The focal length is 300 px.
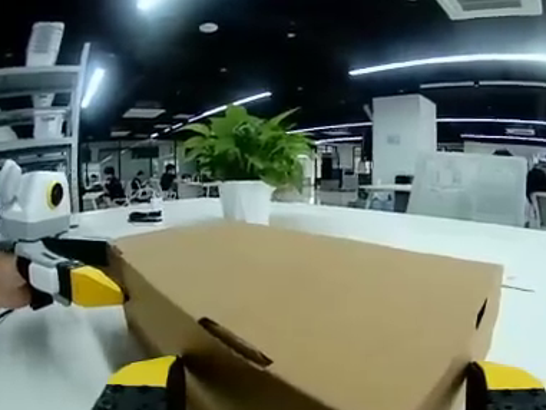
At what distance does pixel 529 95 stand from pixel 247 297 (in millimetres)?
5904

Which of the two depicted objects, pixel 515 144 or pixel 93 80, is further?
pixel 515 144

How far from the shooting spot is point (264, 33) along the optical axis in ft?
10.513

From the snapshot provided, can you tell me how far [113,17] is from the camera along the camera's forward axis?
246.6cm

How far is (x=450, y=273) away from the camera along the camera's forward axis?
13.3 centimetres

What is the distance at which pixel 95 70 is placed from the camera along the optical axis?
3.508 meters

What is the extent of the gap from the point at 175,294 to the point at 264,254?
7.0 cm

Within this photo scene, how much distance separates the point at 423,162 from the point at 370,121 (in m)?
4.418

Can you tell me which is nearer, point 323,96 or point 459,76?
point 459,76

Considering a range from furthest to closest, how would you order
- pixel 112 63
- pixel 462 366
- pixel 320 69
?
1. pixel 320 69
2. pixel 112 63
3. pixel 462 366

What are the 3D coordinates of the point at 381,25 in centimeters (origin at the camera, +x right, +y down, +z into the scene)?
(111.8, -202.6, 275.0)

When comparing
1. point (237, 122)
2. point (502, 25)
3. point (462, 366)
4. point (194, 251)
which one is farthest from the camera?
point (502, 25)

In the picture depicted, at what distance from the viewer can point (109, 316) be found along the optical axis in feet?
1.001

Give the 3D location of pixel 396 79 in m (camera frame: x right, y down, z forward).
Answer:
(1.932, -2.092, 4.325)

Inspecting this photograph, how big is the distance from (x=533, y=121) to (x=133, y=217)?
20.374 ft

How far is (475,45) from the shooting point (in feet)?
8.579

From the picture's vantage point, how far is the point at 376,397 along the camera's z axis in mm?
63

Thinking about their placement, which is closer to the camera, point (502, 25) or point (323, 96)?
point (502, 25)

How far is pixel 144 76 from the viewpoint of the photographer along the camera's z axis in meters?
4.166

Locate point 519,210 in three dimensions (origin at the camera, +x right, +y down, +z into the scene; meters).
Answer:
(0.805, 0.000, 0.751)

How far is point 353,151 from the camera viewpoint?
5.351 metres

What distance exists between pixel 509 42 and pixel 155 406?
3.976m

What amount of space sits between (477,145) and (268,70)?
4.111 metres
